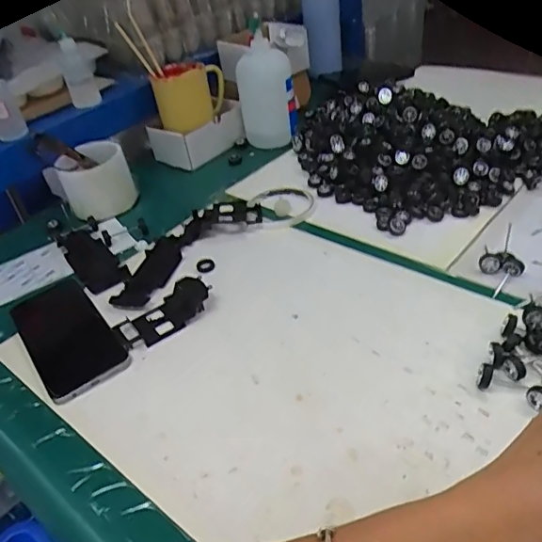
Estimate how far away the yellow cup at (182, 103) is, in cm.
78.5
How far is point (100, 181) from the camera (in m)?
0.66
